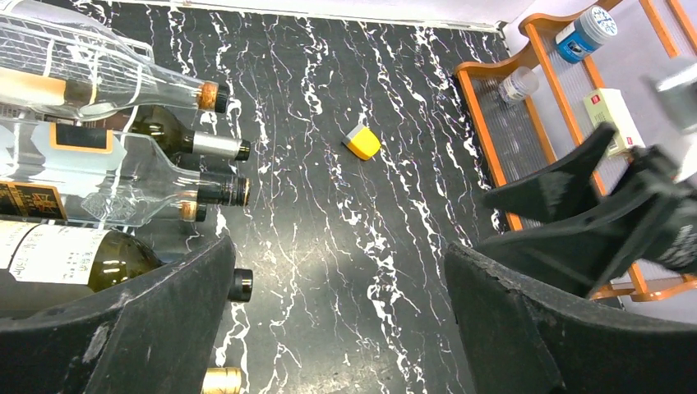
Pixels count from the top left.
- Is it wrong to say that the wine bottle @ <76, 75> sits left of the small yellow block @ <362, 141> from the camera's point of view?
- no
- To centre the white label @ <54, 256>, which direction would be counterproductive to pan, left or right?
- right
- Someone meant to say 'the left one' of the white label @ <54, 256> and the small yellow block @ <362, 141>, as the camera sees them, but said 'the right one' by mistake. Which did they intend, the small yellow block @ <362, 141> or the white label @ <54, 256>?
- the white label
- Is it correct to say that the wine bottle @ <76, 75> sits nearer to the camera than the small yellow block @ <362, 141>?
- yes
- With a depth crop keeping only points closer than some threshold, which of the white label @ <54, 256> or the small yellow block @ <362, 141> could be kept while the other is removed?
- the white label
- Measuring the wine bottle @ <76, 75>'s sideways offset from the gripper along the camera's left-to-right axis, is it positive or negative?
- negative
